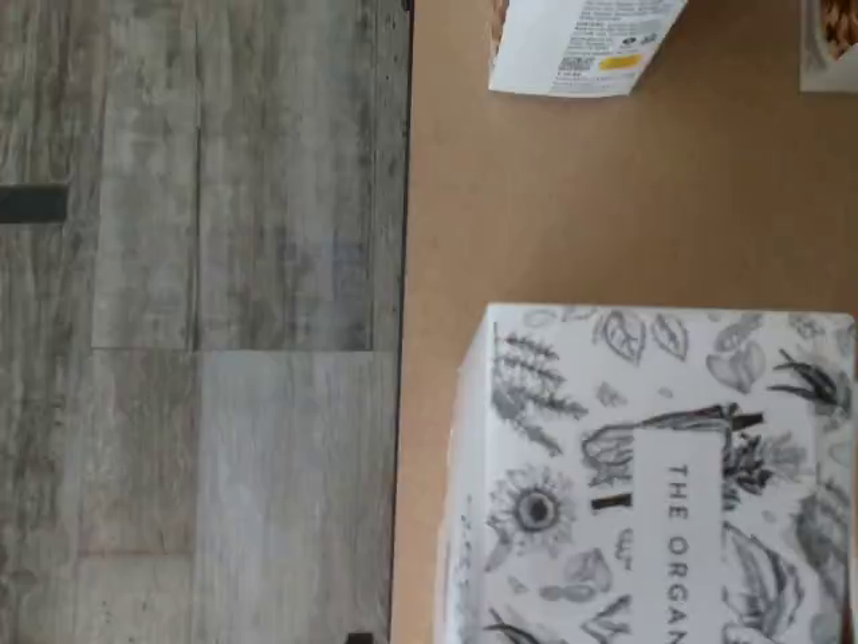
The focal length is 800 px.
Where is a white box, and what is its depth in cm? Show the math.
Position in the image: (555, 47)
Endpoints: (491, 48), (657, 48)
Size in the image = 657 - 491 = 166 px
Actual size ≈ 5.9 cm
Depth = focal length · actual size / size in the image = 800 · 5.9 / 166 = 28.4 cm
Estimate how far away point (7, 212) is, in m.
0.40
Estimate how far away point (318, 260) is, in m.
0.40
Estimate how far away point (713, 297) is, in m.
0.33
